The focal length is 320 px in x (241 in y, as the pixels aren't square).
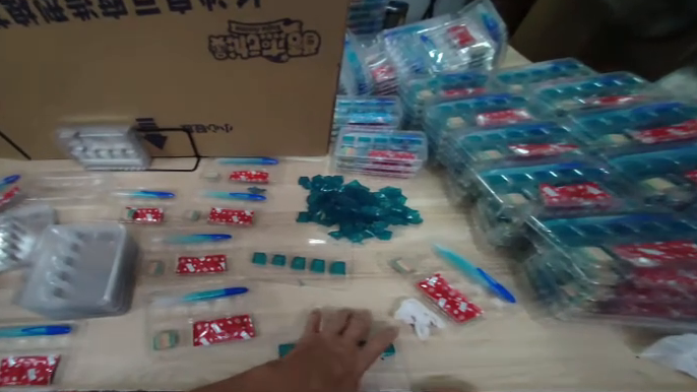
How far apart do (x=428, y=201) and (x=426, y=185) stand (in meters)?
0.046

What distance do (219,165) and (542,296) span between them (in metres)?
0.544

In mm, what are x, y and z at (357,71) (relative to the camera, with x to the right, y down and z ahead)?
(6, -310, 707)

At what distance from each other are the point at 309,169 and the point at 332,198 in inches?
4.82

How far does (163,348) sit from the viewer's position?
0.307 meters

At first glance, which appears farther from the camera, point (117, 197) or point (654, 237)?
point (117, 197)

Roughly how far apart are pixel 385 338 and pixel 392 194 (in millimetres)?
304

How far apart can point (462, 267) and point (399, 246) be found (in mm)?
84

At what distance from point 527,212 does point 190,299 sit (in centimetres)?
44.4

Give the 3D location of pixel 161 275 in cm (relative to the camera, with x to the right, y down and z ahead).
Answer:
(-25.8, 14.7, 39.0)

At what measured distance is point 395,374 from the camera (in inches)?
14.07

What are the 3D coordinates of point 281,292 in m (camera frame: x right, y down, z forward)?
(-0.084, 0.169, 0.407)

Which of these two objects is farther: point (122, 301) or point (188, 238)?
point (188, 238)

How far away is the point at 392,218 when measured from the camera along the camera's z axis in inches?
20.98

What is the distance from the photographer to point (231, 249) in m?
0.440

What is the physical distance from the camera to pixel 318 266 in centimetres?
44.5

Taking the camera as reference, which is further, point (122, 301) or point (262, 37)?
point (262, 37)

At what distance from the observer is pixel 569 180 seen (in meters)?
0.503

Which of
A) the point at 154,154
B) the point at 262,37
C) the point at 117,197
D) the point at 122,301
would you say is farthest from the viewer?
the point at 154,154

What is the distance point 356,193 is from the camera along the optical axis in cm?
55.3

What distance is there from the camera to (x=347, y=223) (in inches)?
20.38

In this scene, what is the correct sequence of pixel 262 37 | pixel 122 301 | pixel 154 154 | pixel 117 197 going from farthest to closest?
pixel 154 154, pixel 117 197, pixel 262 37, pixel 122 301

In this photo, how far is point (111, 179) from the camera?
0.535 metres
